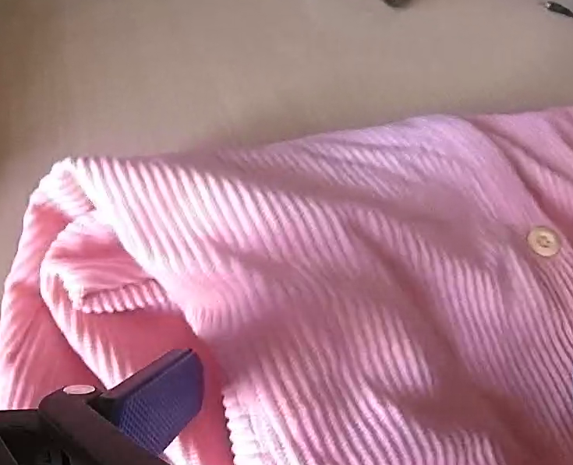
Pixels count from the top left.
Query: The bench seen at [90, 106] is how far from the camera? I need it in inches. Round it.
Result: Roughly 10 inches
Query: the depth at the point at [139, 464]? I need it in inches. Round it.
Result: Roughly 3 inches
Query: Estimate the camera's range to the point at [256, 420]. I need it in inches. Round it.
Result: Roughly 6 inches
